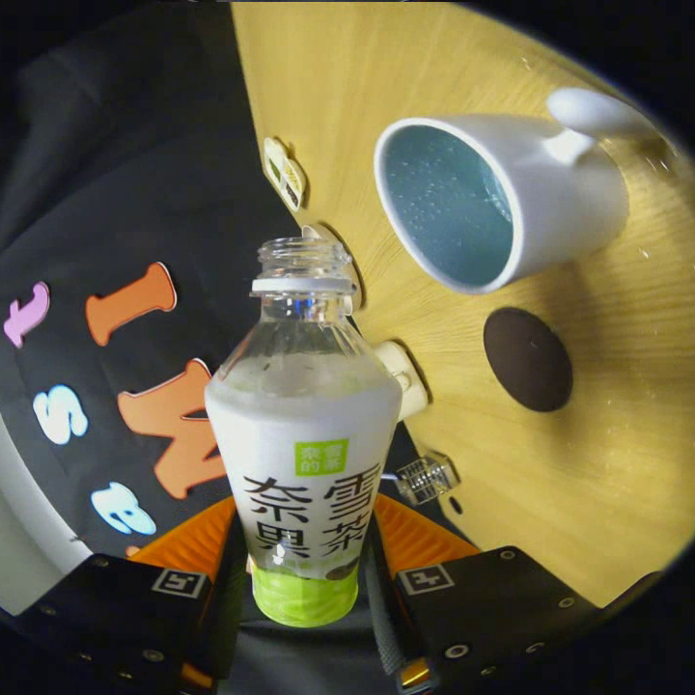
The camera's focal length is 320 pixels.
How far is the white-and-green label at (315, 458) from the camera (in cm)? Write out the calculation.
Physical size: about 1.3 cm
Edge pixels: (294, 460), (346, 456)
Size in pixels = sqrt((346 - 294)^2 + (460 - 456)^2) = 52 px
Distance = focal length * physical size / size in pixels = 320 * 1.3 / 52 = 8.0 cm
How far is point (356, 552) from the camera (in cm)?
10.1
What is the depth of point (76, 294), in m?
0.727
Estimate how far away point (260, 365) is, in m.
0.085
